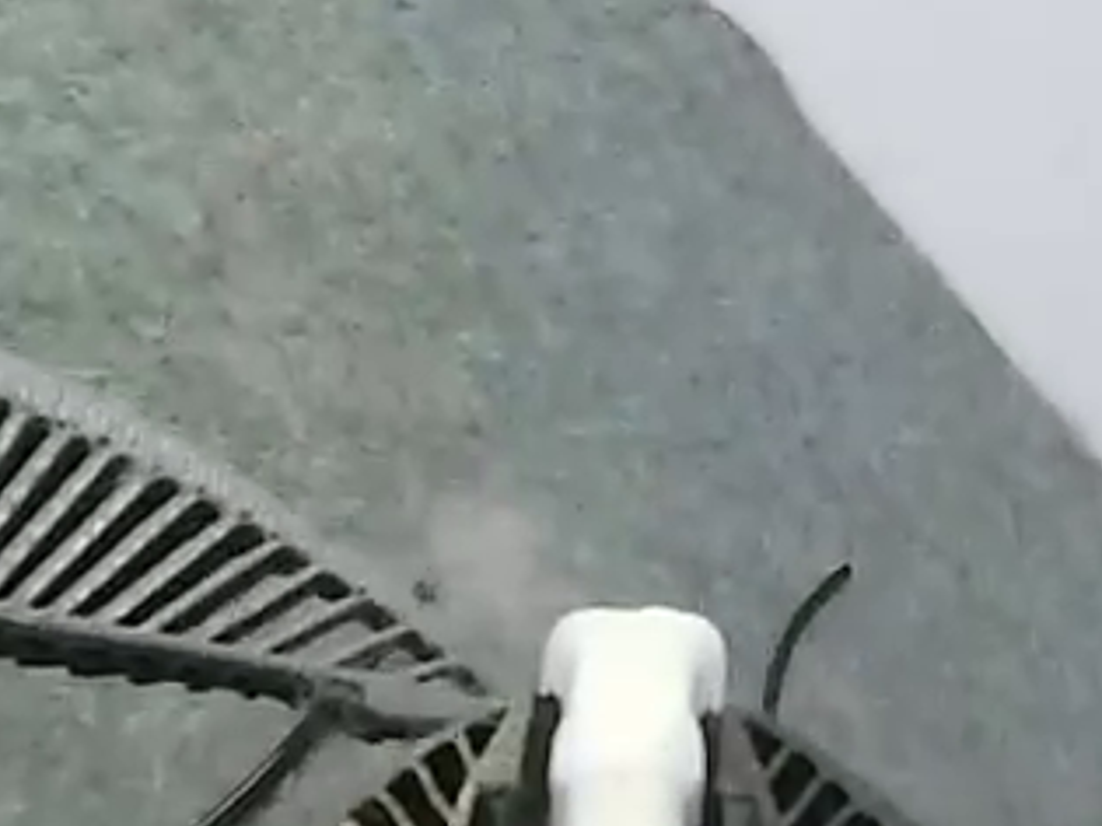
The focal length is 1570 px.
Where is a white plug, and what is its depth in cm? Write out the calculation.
Position in the image: (634, 677)
Opposite edges: (554, 799), (697, 799)
Span in pixels = 697 - 554 = 143 px
Actual span ≈ 1.1 cm
Depth = focal length · actual span / span in pixels = 1570 · 1.1 / 143 = 12.1 cm
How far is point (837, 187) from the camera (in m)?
0.556
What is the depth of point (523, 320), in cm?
46.4
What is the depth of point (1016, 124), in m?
0.518
